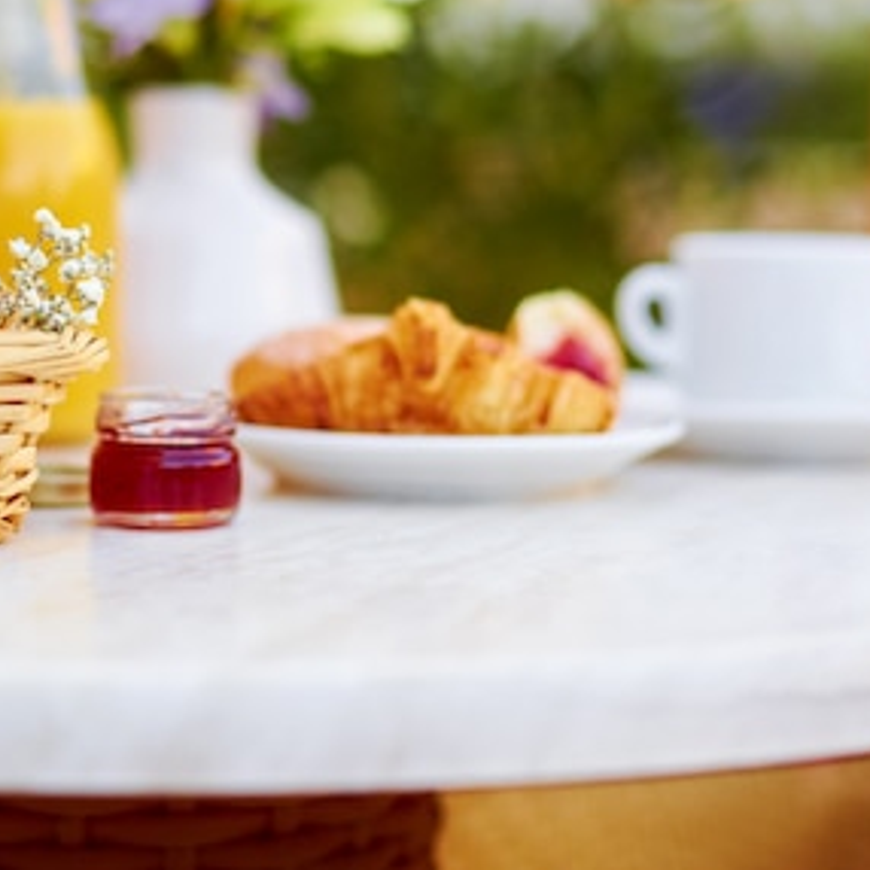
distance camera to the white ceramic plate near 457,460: 44.9 in
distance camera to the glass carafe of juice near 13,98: 50.5 in
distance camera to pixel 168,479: 42.7 in
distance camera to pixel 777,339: 51.0 in
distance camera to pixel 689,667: 35.1 in
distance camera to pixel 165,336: 52.5 in
